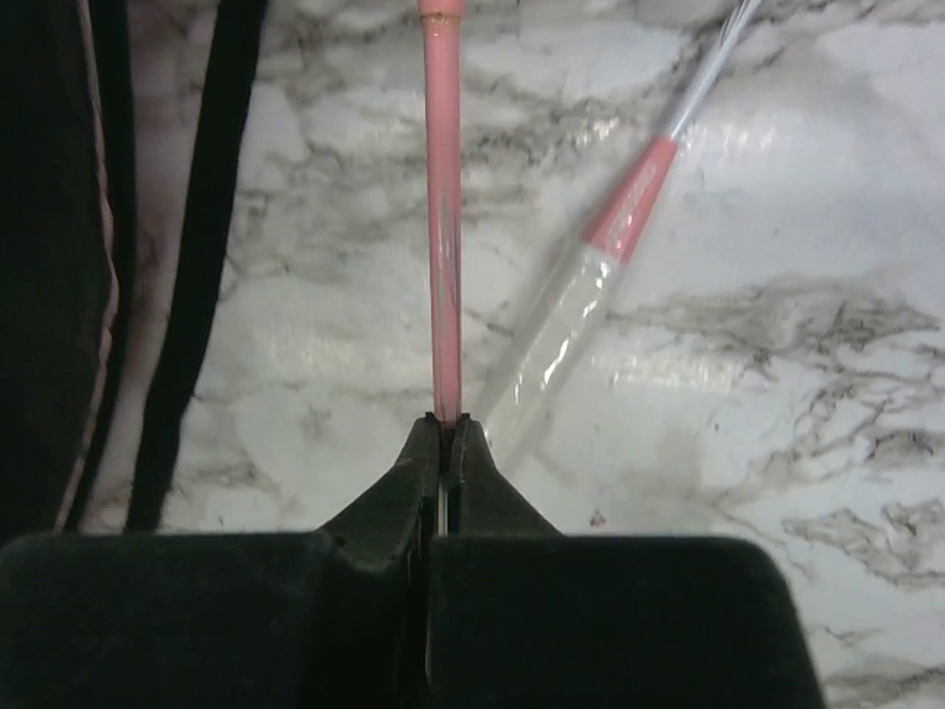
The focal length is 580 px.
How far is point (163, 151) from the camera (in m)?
0.223
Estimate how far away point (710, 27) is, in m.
0.199
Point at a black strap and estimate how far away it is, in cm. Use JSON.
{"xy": [234, 50], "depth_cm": 21.1}
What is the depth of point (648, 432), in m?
0.242
